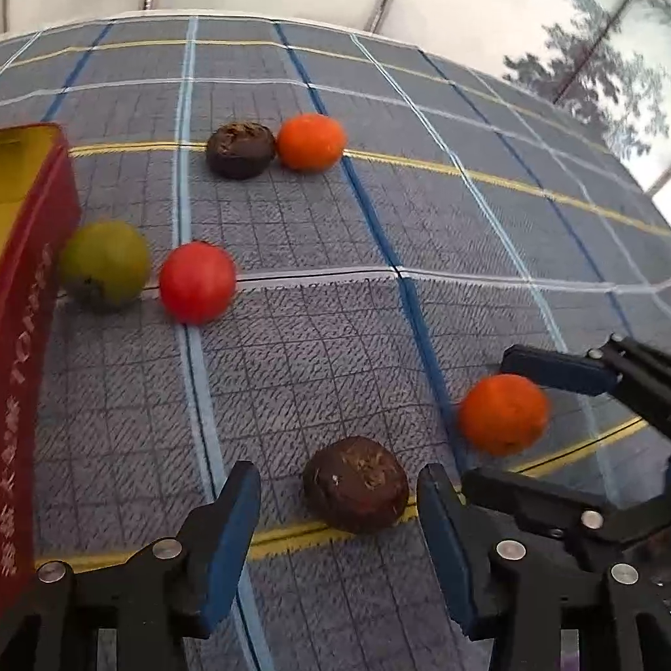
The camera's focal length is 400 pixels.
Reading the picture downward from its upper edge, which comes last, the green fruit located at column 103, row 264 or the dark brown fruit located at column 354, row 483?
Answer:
The dark brown fruit
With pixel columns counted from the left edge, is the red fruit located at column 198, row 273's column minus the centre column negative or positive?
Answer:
Negative
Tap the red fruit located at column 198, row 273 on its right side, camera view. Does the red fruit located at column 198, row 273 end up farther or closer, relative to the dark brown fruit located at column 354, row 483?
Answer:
Farther
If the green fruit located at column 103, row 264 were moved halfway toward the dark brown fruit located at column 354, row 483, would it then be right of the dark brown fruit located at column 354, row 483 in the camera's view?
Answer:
No
